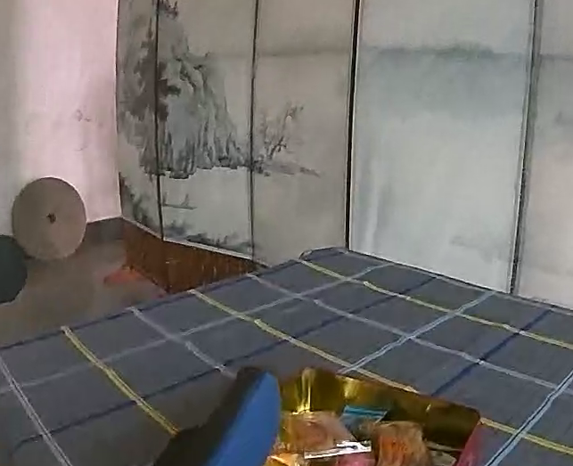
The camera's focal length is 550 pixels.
50cm: is point (301, 362) farther than that from the camera?
Options: Yes | No
Yes

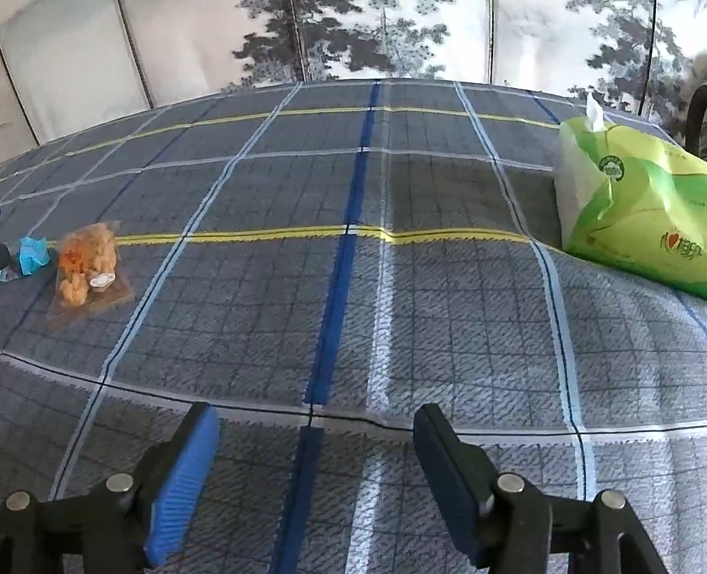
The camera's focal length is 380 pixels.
21cm: is the checked bench near (444, 314) farther than that from the camera?
Options: No | Yes
No

